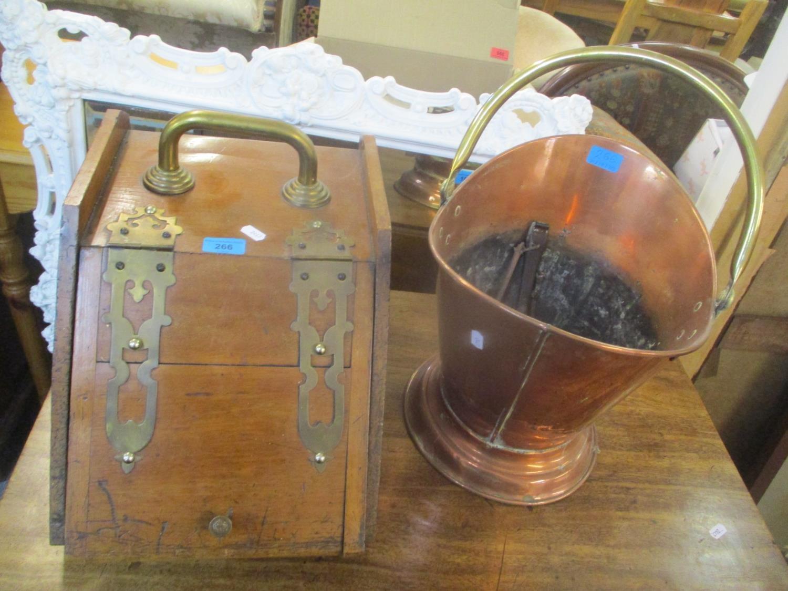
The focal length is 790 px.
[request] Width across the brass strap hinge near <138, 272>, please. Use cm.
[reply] Roughly 5.9 cm.
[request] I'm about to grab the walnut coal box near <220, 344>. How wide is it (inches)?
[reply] Roughly 11.8 in.
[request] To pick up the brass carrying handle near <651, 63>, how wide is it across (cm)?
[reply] Roughly 26.8 cm.
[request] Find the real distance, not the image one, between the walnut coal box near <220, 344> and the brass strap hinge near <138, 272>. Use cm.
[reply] Roughly 9.8 cm.
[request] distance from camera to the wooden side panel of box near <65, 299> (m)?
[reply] Roughly 0.691 m.
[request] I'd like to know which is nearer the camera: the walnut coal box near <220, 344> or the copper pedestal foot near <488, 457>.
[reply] The walnut coal box.
